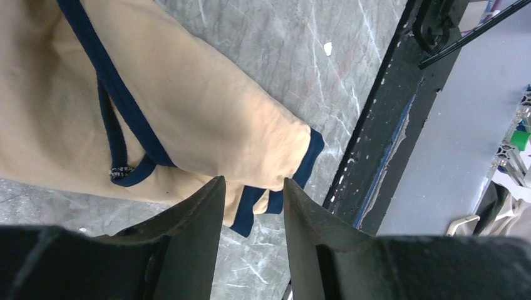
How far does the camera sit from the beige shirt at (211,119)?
15.0 cm
